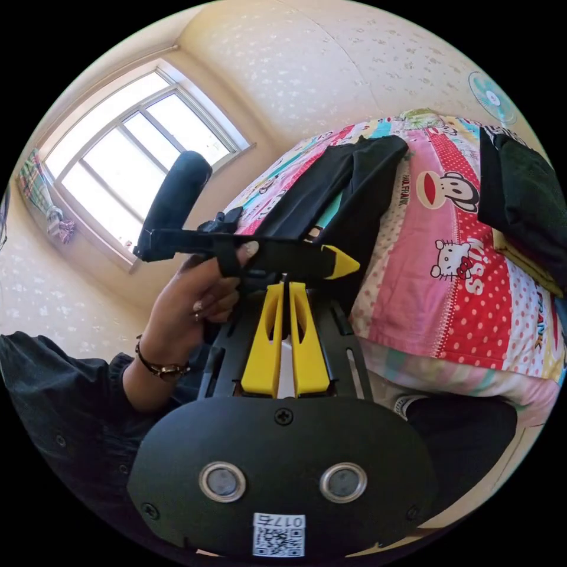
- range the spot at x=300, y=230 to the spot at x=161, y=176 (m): 1.75
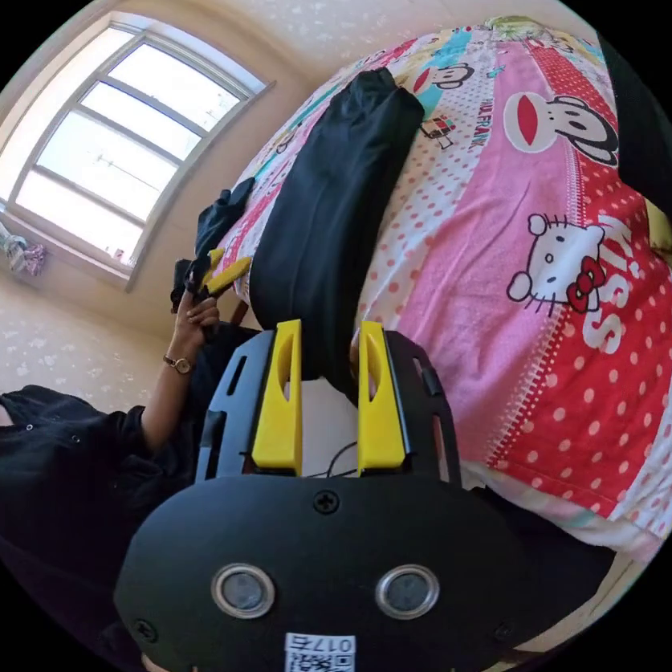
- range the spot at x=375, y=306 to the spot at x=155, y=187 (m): 1.84
